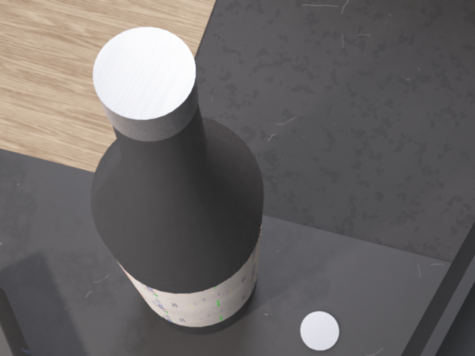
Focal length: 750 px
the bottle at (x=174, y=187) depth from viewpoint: 10.7 inches.
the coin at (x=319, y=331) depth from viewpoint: 19.3 inches.
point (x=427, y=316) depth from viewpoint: 18.7 inches.
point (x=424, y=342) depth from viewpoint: 16.8 inches.
